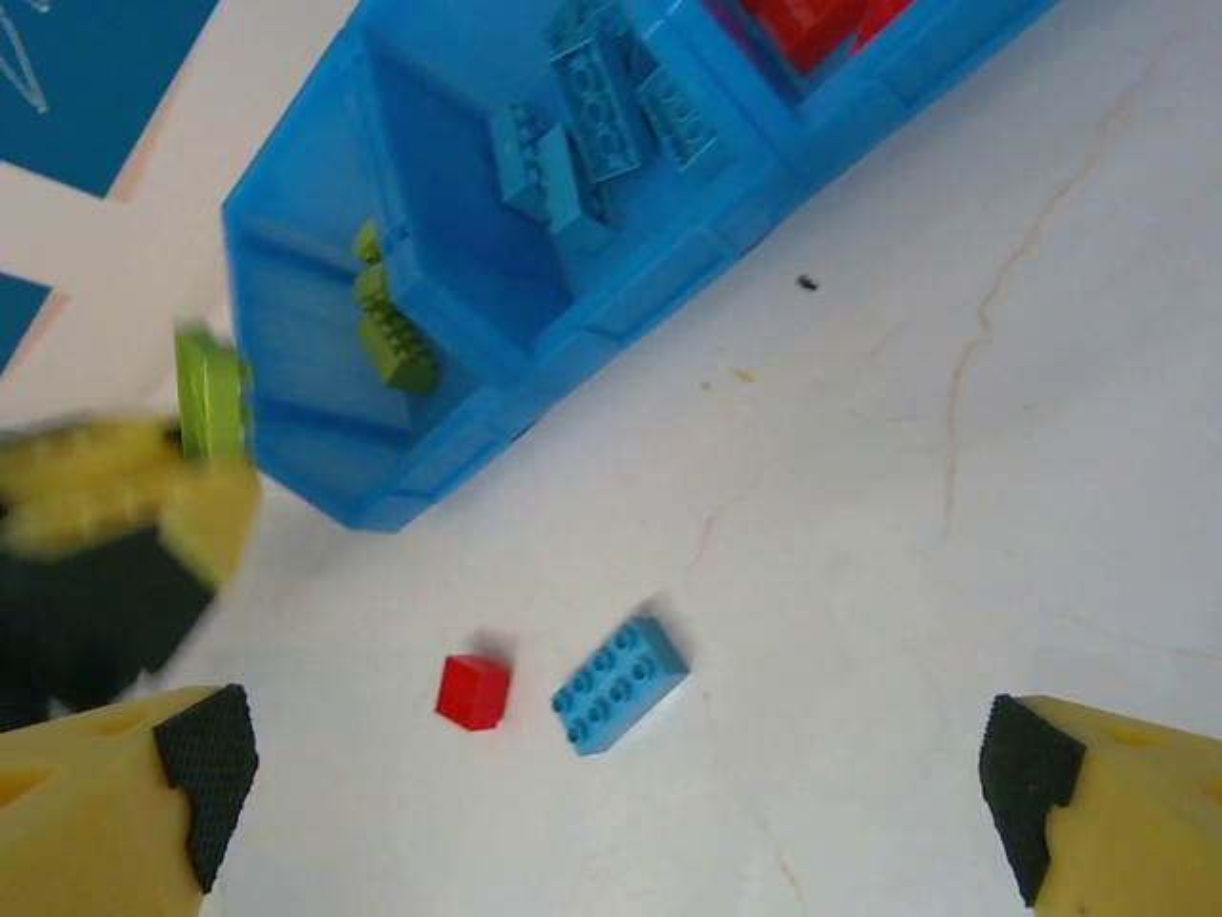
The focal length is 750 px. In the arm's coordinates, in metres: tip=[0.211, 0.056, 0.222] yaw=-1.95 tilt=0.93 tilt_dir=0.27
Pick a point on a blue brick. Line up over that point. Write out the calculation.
Blue brick: at (592, 75)
Spot straight below the gripper: (1008, 669)
Gap right in the picture ≈ -0.154 m
Gap up in the picture ≈ 0.289 m
Picture right, in the arm's axes = (cos(yaw), sin(yaw)) = (cos(-1.95), sin(-1.95)) = (-0.370, -0.929)
Picture up, in the arm's axes = (-sin(yaw), cos(yaw)) = (0.929, -0.370)
Move = gap right · picture right + gap up · picture up = -0.154 · (-0.370, -0.929) + 0.289 · (0.929, -0.370) = (0.325, 0.036) m
Target = tip + move = (0.211, 0.056) + (0.325, 0.036) = (0.536, 0.092) m
Distance to move = √(0.325² + 0.036²) = 0.327 m
Lined up to begin with (within 0.02 m)? 0.327 ≥ 0.02, so no
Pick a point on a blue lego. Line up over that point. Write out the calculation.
Blue lego: at (638, 667)
Spot straight below the gripper: (1008, 669)
Gap right in the picture ≈ -0.145 m
Gap up in the picture ≈ -0.004 m
Picture right, in the arm's axes = (cos(yaw), sin(yaw)) = (cos(-1.95), sin(-1.95)) = (-0.370, -0.929)
Picture up, in the arm's axes = (-sin(yaw), cos(yaw)) = (0.929, -0.370)
Move = gap right · picture right + gap up · picture up = -0.145 · (-0.370, -0.929) + (-0.004) · (0.929, -0.370) = (0.050, 0.136) m
Target = tip + move = (0.211, 0.056) + (0.050, 0.136) = (0.261, 0.192) m
Distance to move = √(0.050² + 0.136²) = 0.145 m
Lined up to begin with (within 0.02 m)? 0.145 ≥ 0.02, so no
